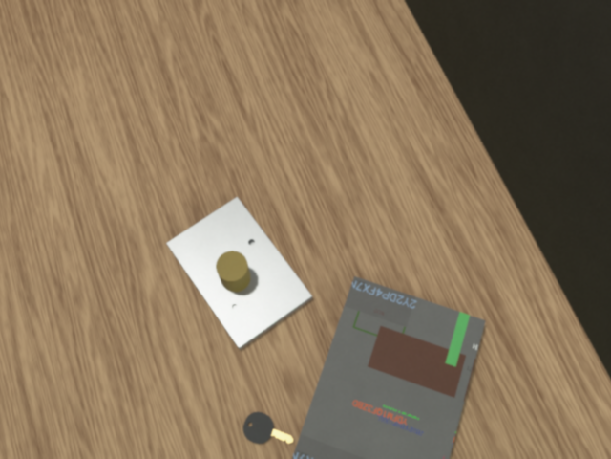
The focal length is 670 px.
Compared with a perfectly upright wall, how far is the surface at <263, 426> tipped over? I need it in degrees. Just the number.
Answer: 90
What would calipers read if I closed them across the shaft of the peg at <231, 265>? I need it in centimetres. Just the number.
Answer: 2.9
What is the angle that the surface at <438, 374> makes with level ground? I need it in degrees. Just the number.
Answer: 0
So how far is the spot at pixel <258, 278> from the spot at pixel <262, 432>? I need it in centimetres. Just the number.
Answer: 14.0
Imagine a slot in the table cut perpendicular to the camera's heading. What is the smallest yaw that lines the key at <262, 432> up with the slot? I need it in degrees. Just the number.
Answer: 20
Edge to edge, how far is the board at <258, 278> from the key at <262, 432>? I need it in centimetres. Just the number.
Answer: 5.8
